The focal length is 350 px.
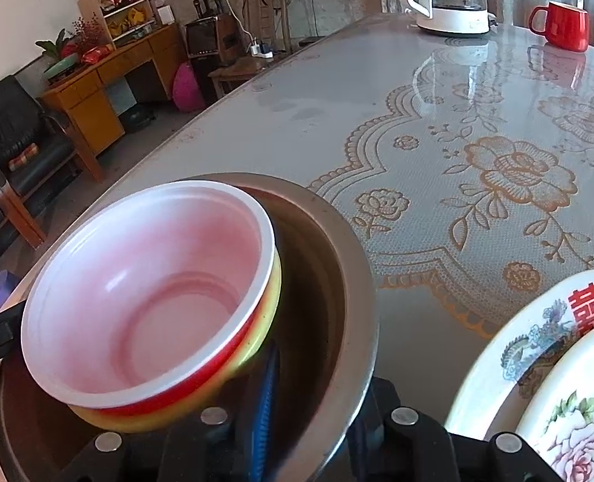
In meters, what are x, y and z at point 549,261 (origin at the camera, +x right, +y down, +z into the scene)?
(0.140, 0.010, 0.155)

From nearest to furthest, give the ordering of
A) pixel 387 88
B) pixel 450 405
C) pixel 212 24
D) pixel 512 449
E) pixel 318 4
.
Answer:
1. pixel 512 449
2. pixel 450 405
3. pixel 387 88
4. pixel 318 4
5. pixel 212 24

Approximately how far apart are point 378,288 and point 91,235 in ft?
0.48

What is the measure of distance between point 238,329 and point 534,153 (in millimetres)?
260

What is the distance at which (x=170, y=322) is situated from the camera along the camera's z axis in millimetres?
151

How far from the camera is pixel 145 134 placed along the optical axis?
2484 millimetres

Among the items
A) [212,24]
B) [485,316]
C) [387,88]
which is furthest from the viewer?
[212,24]

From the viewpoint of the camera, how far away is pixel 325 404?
8.1 cm

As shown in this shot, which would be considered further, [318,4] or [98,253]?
[318,4]

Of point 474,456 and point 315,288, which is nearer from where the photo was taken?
point 474,456

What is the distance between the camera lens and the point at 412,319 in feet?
0.50

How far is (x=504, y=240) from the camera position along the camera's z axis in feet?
0.56

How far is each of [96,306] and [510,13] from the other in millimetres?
1887

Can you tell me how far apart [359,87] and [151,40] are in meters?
2.65

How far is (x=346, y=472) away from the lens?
11.2 centimetres

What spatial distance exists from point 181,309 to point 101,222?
0.195ft

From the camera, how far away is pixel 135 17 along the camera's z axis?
91.72 inches

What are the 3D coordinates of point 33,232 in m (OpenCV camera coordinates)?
(-1.753, -0.078, 1.816)

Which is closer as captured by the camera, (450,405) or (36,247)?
(450,405)

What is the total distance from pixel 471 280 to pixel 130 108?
3.24 meters

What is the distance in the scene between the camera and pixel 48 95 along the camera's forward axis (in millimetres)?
1850

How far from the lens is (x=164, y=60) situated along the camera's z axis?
2395 mm

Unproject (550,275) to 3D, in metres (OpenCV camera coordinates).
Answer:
(0.136, 0.017, 0.150)
